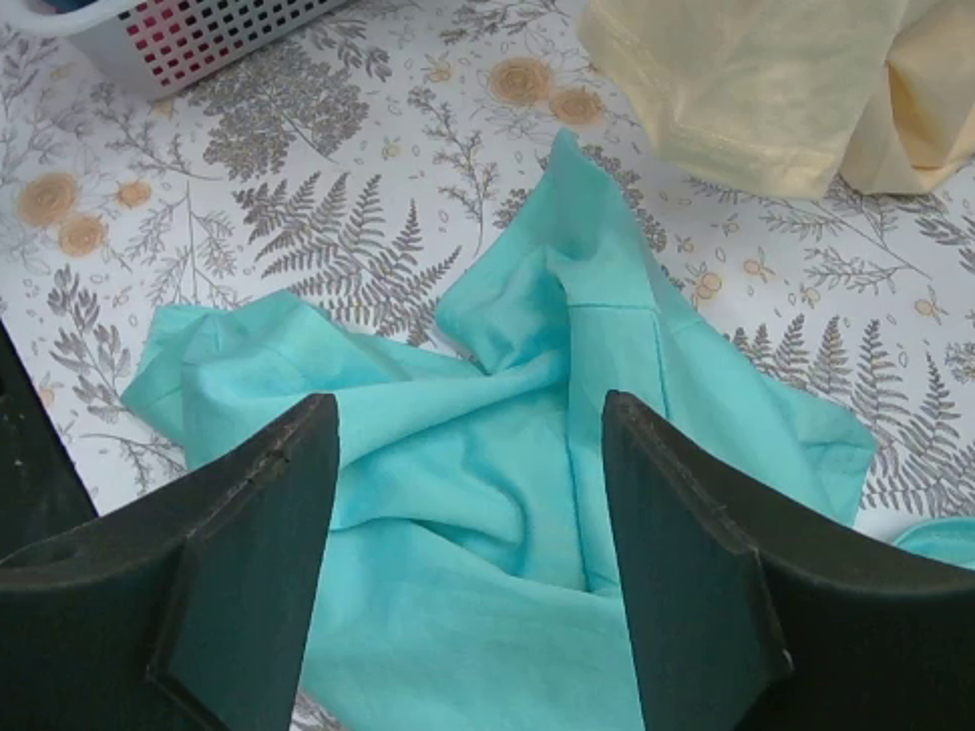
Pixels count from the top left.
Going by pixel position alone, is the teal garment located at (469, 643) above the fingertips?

No.

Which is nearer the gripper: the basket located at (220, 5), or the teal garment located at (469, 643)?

The teal garment is the closer one.

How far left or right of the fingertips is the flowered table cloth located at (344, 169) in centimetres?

8.0cm left, approximately.

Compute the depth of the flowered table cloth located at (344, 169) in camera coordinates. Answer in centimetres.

Estimated at 47.7cm.

